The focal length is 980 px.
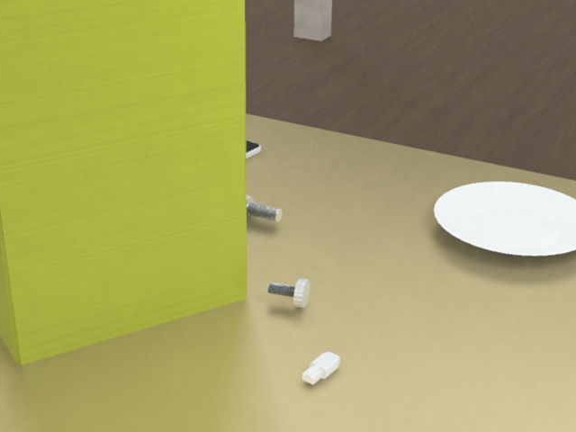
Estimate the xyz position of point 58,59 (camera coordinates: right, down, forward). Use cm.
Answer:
(-18.6, -12.7, 79.9)

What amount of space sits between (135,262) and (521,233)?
1.521 ft

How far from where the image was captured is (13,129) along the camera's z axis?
0.803 meters

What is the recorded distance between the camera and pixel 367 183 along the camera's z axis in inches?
49.45

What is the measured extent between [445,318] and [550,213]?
0.883 feet

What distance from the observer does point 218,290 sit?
0.981 metres

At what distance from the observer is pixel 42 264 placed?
86.7 cm

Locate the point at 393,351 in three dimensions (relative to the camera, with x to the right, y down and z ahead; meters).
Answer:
(0.100, 0.128, 0.924)

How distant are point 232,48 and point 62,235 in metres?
0.224

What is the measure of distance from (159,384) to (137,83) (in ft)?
0.873

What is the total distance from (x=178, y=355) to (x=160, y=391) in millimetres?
56

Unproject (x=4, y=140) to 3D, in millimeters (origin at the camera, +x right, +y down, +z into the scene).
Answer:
(-231, -61, 803)

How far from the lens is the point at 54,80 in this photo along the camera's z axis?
0.804m

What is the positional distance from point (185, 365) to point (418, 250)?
1.073ft

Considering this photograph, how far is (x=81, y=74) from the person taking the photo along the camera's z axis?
814mm

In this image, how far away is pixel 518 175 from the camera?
128.4cm

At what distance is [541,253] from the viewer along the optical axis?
105.9 cm

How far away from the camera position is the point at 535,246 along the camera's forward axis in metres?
1.103
